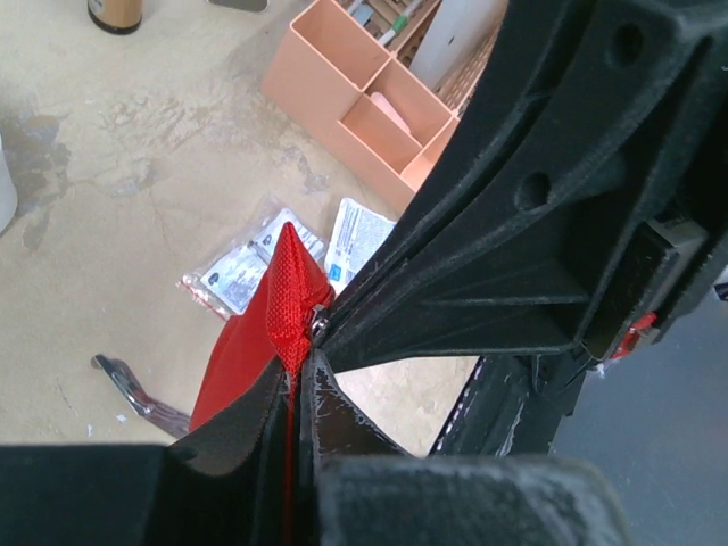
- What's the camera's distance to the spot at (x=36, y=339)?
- That's 328 millimeters.
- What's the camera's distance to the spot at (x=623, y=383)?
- That's 604 millimeters.
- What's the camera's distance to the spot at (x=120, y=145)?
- That's 397 millimeters.
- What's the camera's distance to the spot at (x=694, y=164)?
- That's 120 millimeters.
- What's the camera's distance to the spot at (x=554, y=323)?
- That's 158 millimeters.
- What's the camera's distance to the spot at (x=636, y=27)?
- That's 95 millimeters.
